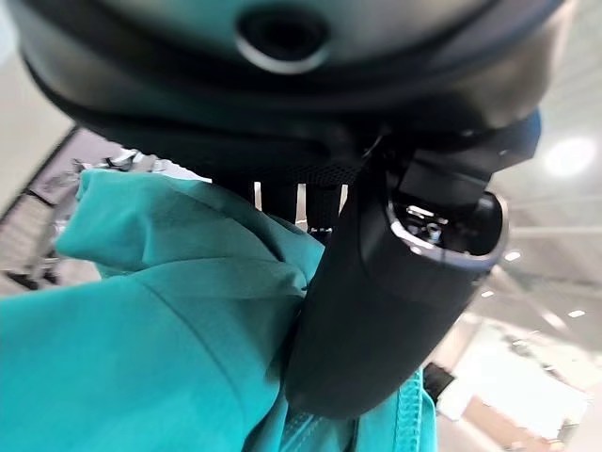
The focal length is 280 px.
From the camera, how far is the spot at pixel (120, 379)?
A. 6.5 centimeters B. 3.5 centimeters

A

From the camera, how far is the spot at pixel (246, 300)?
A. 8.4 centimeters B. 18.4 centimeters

A

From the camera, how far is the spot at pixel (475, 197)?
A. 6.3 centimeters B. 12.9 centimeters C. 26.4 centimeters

A

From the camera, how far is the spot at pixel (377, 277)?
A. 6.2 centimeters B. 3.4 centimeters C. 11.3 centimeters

A

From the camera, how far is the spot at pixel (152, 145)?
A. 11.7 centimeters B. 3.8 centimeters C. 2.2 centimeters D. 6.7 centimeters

D

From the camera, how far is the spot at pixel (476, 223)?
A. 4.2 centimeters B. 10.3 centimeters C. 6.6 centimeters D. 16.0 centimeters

C

